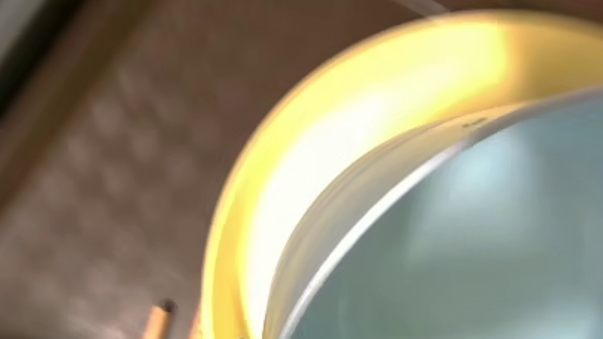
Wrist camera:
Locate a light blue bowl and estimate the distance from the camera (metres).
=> x=527, y=281, 0.143 m
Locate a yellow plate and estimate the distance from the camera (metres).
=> x=380, y=133, 0.177 m
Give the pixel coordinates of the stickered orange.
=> I can't see the stickered orange here.
